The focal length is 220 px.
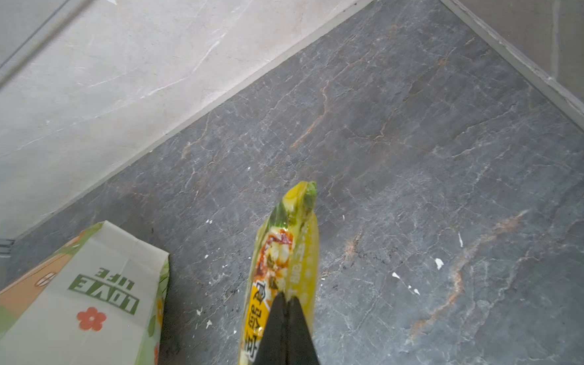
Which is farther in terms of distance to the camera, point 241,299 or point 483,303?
point 241,299

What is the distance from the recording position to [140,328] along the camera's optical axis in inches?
10.49

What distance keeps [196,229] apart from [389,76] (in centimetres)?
38.7

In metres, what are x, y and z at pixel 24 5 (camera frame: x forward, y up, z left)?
(0.269, 0.210, 0.337)

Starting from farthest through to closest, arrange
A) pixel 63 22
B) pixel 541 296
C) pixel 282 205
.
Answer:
pixel 63 22, pixel 541 296, pixel 282 205

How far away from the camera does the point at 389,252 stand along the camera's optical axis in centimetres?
27.0

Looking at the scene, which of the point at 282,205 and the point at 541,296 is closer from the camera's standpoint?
the point at 282,205

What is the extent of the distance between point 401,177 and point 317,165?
0.377 ft

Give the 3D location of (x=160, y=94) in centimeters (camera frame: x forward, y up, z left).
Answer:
(42.8, 16.1, 25.8)

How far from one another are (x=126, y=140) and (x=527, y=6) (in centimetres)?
71.2

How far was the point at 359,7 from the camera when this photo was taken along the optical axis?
39.1 cm

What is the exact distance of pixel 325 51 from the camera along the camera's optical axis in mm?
389

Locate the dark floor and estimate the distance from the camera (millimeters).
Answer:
(430, 153), 284 millimeters

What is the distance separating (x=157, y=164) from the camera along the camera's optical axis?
0.465 m

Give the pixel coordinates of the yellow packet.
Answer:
(286, 248)

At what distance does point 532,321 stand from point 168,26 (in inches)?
22.15

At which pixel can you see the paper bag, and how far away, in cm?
[81,307], 23.7 cm

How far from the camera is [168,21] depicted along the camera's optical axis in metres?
0.336

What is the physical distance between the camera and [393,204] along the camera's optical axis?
0.927 ft

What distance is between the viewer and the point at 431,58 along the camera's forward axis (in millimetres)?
318
